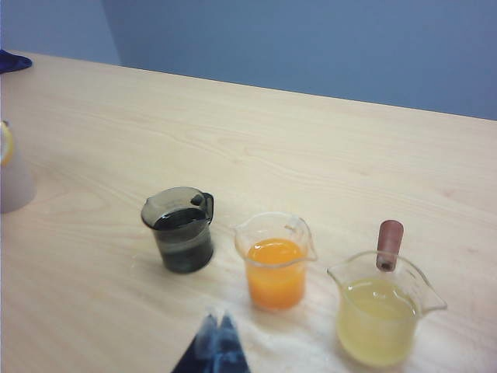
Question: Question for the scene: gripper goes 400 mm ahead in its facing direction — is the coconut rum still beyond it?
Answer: No.

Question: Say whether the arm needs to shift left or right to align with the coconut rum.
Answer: Left.

